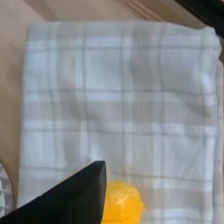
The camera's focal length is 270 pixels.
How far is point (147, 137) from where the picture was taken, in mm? 244 millimetres
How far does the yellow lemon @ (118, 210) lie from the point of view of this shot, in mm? 209 millimetres
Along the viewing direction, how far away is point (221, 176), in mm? 231 millimetres
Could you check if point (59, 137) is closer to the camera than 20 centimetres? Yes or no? No
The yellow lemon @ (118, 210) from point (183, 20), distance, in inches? 7.1 inches
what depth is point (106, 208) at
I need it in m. 0.211 metres
